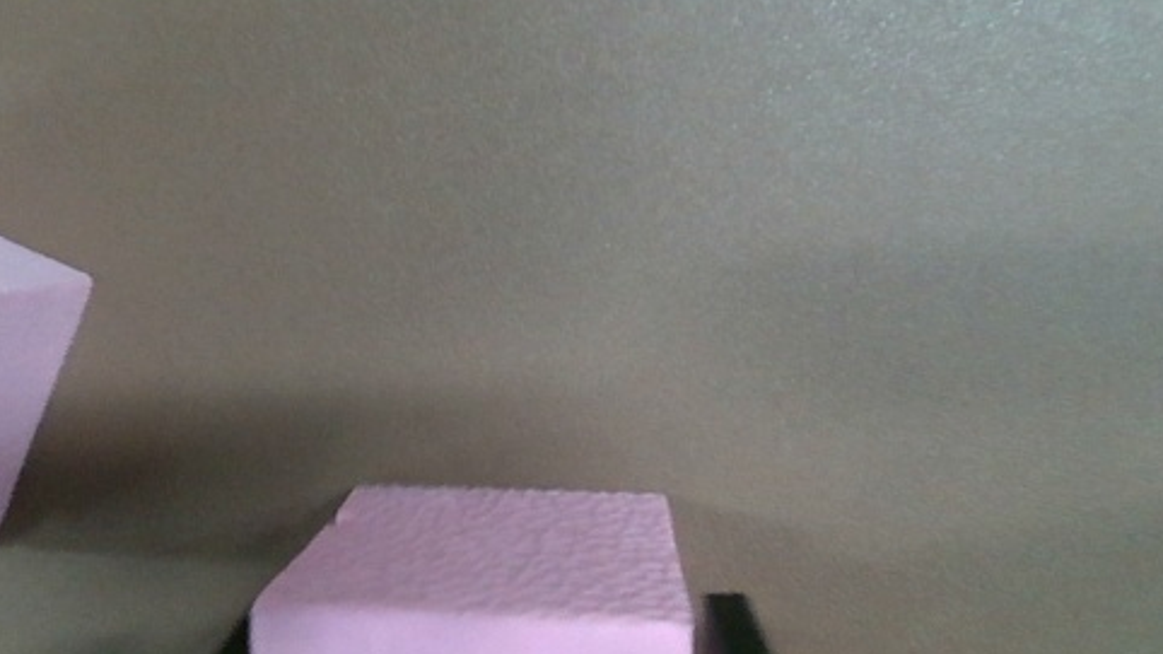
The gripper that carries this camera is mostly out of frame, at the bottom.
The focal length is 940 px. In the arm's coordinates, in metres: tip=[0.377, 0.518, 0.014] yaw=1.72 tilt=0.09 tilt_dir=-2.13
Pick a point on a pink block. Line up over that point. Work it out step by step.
Pink block: pixel (476, 650)
Spot straight below the gripper: (504, 626)
Gap right in the image ≈ 0.002 m
Gap up in the image ≈ 0.014 m (measured parallel to the ground, though from here the point appears below the landing spot)
Image right, in the arm's axes = (cos(yaw), sin(yaw)) = (cos(1.72), sin(1.72)) = (-0.149, 0.989)
Image up, in the arm's axes = (-sin(yaw), cos(yaw)) = (-0.989, -0.149)
Move = gap right · image right + gap up · image up = 0.002 · (-0.149, 0.989) + 0.014 · (-0.989, -0.149) = (-0.014, 0.000) m
New position = tip + move = (0.377, 0.518) + (-0.014, 0.000) = (0.363, 0.518) m
Distance to move = √((-0.014)² + 0.000²) = 0.014 m
Lined up before the move (within 0.02 m)? 0.014 < 0.02, so yes
